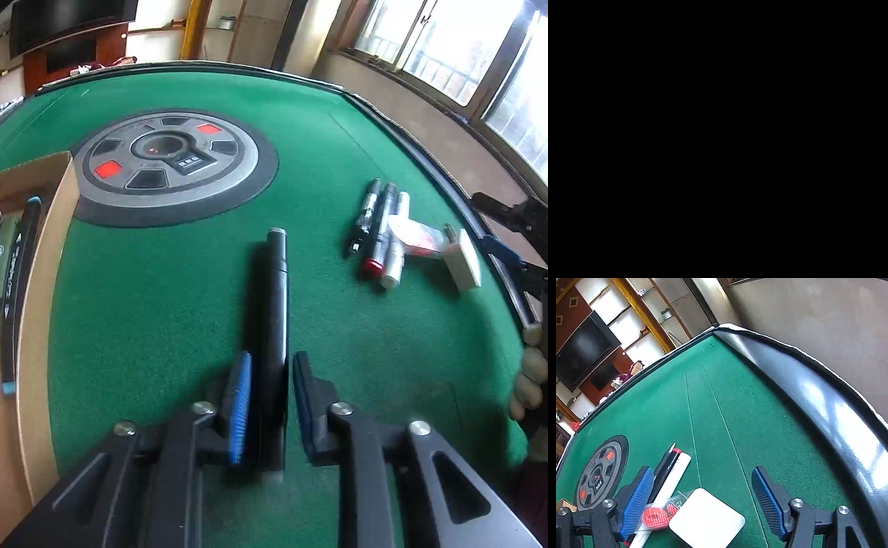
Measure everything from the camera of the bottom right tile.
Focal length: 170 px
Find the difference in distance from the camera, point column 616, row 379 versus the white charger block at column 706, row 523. roughly 83 inches
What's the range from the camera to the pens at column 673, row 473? roughly 7 inches
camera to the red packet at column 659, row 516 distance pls roughly 6 inches
